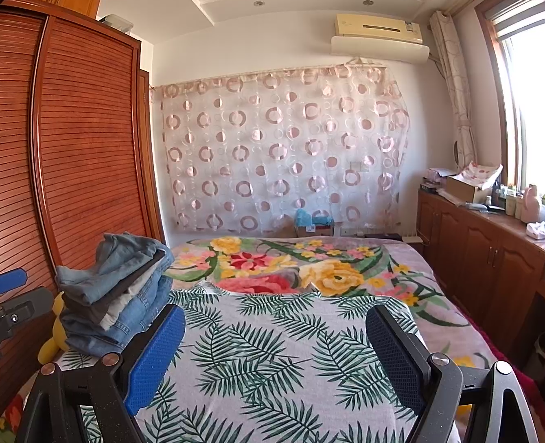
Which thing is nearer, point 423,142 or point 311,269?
point 311,269

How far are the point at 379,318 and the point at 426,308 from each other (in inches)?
35.58

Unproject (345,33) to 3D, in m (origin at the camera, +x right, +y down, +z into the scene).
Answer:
(0.570, -1.511, 1.577)

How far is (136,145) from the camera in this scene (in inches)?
49.86

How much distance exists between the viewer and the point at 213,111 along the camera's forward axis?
6.728 feet

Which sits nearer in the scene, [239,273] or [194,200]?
[239,273]

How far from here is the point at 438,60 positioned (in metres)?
1.521

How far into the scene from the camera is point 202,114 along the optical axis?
2.067 metres

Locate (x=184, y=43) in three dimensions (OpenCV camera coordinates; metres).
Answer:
(-0.837, -1.742, 1.941)

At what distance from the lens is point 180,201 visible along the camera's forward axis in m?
2.292

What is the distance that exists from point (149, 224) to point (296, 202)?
1186 mm

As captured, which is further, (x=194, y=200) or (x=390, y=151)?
(x=194, y=200)

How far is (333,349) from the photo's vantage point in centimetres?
34.4

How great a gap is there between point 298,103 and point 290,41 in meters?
0.613

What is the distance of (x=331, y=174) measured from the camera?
2039 mm

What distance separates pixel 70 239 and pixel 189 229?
1.531 metres

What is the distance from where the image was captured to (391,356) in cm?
8.3

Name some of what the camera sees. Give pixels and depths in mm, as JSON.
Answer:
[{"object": "wooden cabinet", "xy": [488, 255], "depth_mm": 1016}, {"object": "palm-leaf sheet", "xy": [269, 369], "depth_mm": 314}, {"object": "slatted wooden wardrobe", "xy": [86, 157], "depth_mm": 912}]
